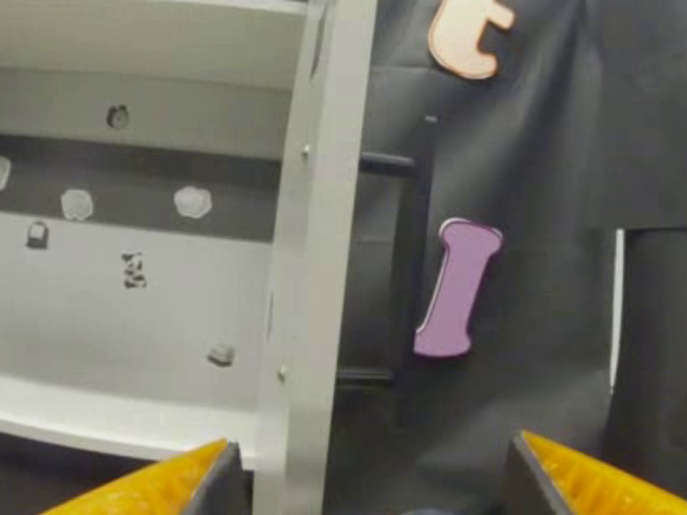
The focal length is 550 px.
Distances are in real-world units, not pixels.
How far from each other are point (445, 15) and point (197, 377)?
36.78 inches

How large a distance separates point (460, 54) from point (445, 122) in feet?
0.571

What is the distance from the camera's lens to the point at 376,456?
1111 millimetres

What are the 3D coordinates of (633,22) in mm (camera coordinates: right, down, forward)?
(605, -552, 906)

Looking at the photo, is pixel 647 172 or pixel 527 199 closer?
pixel 647 172

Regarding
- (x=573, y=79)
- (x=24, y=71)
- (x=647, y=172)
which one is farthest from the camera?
(x=573, y=79)

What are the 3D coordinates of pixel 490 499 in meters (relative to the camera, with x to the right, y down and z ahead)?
(0.348, 0.667, 1.149)

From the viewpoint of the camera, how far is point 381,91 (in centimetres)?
102.7

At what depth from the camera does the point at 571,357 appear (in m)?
1.133

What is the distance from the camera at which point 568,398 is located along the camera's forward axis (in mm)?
1140

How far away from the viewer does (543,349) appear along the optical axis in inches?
44.41

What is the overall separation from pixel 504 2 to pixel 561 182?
0.481 metres

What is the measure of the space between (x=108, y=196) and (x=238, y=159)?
18.5 centimetres

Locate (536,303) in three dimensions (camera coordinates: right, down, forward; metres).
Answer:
(0.419, 0.118, 1.116)

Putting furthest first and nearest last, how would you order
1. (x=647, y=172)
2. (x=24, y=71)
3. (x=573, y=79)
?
(x=573, y=79) → (x=647, y=172) → (x=24, y=71)

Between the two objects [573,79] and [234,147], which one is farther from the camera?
[573,79]

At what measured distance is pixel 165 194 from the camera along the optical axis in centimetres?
68.0

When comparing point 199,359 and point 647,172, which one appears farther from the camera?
point 647,172

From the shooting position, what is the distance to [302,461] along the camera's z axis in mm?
190

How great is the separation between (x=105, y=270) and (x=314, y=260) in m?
0.578

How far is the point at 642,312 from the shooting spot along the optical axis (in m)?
0.945

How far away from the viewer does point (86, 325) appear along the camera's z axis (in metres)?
0.674

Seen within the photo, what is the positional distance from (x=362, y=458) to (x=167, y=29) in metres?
1.011
